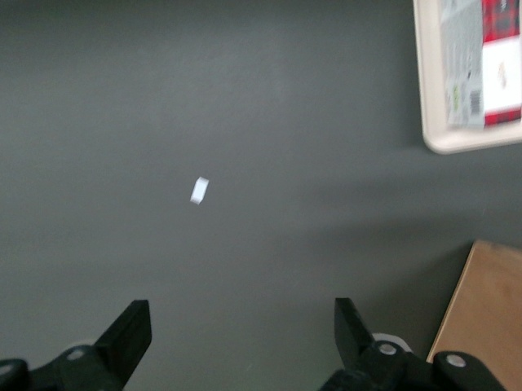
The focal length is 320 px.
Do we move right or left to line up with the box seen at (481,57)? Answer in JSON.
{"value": "right"}
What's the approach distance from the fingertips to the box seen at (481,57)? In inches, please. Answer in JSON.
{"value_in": 8.9}
